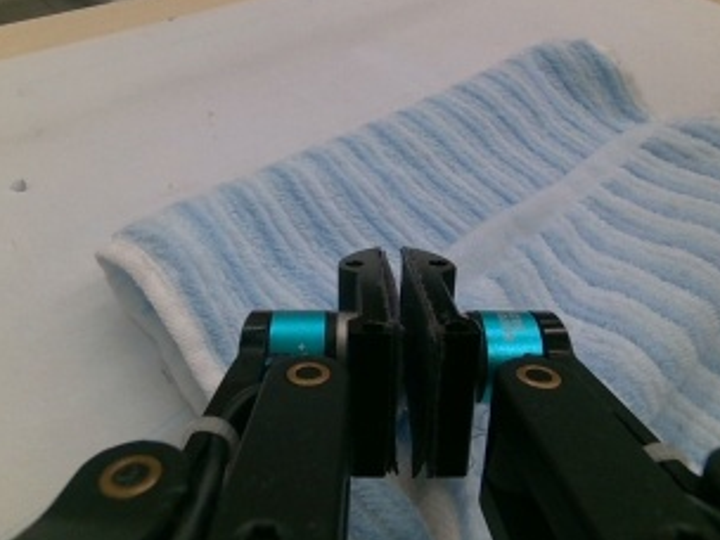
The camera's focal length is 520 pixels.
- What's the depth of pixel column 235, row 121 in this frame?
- approx. 23.2cm
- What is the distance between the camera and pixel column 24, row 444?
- approx. 12.8cm
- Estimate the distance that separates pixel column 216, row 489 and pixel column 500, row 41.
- approx. 33.5cm
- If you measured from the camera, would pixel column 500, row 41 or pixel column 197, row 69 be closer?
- pixel column 197, row 69
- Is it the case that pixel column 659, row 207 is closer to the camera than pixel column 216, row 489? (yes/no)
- no
